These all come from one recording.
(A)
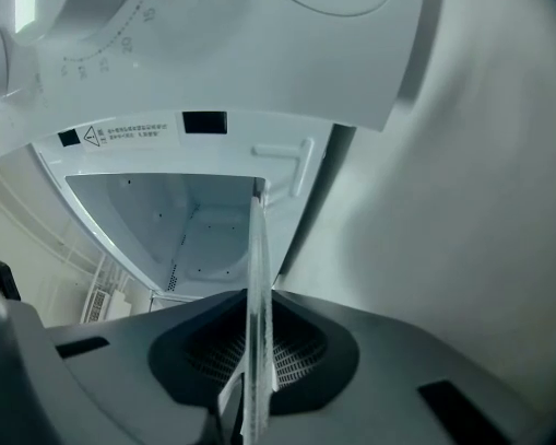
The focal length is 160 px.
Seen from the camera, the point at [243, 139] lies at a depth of 8cm.
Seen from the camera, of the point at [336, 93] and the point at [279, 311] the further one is the point at [279, 311].
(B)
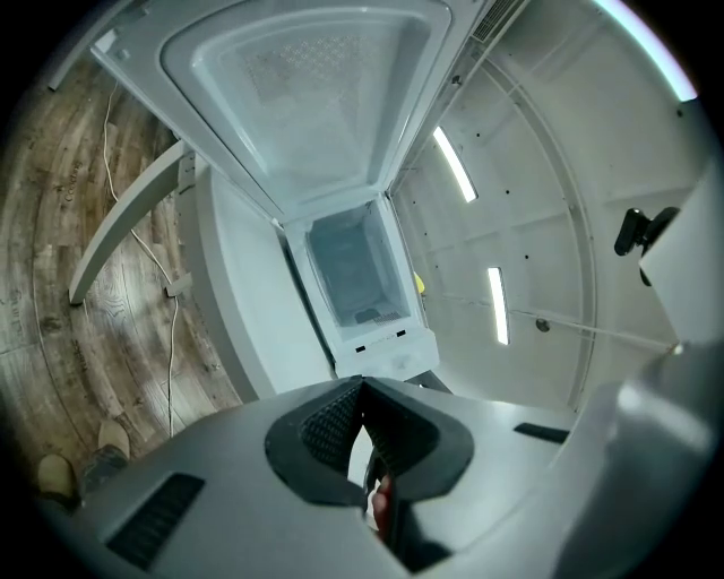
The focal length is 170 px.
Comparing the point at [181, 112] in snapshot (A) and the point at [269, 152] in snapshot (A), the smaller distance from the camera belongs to the point at [181, 112] in snapshot (A).
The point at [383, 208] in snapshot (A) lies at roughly 8cm from the camera.
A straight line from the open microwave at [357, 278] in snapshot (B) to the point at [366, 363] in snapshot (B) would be 33cm long.
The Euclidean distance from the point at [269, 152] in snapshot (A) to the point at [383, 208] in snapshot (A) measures 7cm.
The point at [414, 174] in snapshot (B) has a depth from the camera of 340cm.
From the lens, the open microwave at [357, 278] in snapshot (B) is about 62cm away.
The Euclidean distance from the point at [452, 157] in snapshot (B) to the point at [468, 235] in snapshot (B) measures 144cm.
